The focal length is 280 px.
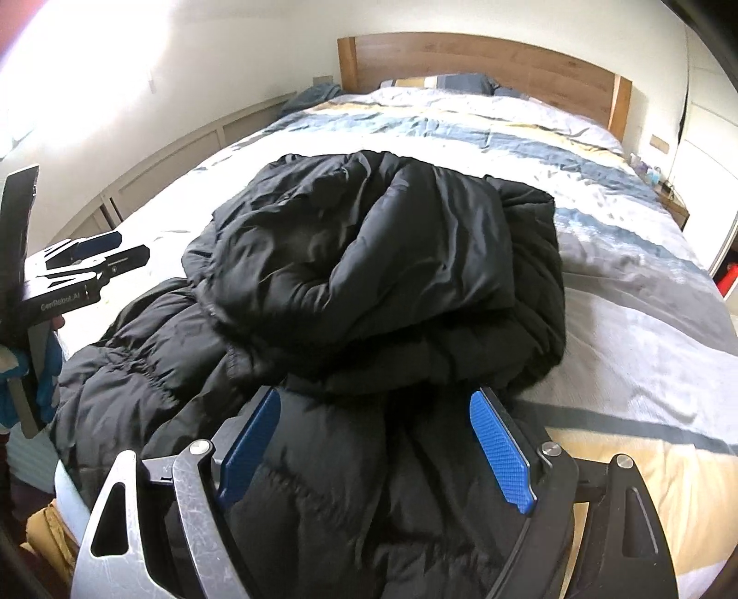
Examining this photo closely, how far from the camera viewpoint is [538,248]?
0.270 metres

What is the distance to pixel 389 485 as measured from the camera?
16.6 cm

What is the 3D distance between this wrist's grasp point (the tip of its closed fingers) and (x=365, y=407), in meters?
0.071

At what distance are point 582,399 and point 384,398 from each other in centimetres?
20.9

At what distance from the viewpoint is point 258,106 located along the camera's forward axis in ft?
4.652

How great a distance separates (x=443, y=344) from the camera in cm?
19.4

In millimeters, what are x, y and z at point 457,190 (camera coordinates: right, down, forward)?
(82, -124, 259)

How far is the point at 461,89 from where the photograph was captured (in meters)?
1.147

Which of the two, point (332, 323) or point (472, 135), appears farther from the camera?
point (472, 135)

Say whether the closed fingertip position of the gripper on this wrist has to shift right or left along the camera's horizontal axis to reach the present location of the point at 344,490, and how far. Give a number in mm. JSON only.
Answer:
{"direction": "left", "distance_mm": 21}

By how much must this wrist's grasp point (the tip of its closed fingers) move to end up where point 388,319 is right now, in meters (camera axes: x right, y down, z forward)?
(0.007, -0.033, 0.056)

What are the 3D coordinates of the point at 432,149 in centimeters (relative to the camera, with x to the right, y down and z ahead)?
(15.4, -45.0, 67.3)

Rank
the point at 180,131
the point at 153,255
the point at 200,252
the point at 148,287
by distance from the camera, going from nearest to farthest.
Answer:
the point at 200,252 → the point at 148,287 → the point at 153,255 → the point at 180,131

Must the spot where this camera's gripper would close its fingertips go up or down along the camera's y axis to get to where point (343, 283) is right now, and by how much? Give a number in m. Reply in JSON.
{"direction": "up", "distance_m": 0.055}

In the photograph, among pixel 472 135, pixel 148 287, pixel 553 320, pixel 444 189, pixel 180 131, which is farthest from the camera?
pixel 180 131

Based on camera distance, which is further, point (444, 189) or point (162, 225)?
point (162, 225)

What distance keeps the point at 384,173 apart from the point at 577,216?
43.6cm

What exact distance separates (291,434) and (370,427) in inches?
2.14

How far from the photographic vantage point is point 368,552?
5.36 inches

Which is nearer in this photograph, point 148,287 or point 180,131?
point 148,287

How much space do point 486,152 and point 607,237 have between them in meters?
0.433

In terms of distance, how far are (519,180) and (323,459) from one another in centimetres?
65.9

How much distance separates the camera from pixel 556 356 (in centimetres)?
21.8

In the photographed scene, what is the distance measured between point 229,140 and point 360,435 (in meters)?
1.903

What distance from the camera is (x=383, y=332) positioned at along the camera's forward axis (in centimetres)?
19.0

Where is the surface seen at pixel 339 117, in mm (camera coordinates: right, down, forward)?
(-157, -850, 1010)

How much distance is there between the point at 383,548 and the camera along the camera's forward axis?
13.8 centimetres
